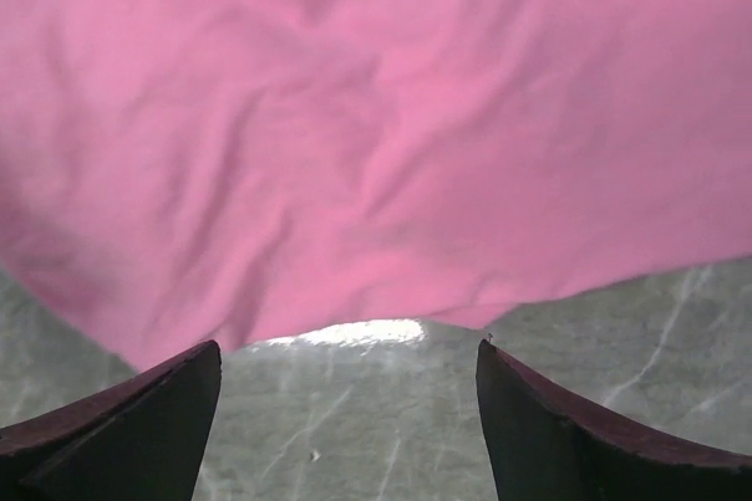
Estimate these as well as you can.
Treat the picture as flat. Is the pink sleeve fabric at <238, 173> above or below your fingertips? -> In the picture, the pink sleeve fabric at <238, 173> is above the fingertips.
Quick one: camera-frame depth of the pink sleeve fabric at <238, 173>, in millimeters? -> The depth is 245 millimetres.
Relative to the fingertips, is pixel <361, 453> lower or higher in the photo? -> Pixel <361, 453> is lower in the photo.
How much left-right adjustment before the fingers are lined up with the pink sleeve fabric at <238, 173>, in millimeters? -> 58 millimetres left to line up with the pink sleeve fabric at <238, 173>.
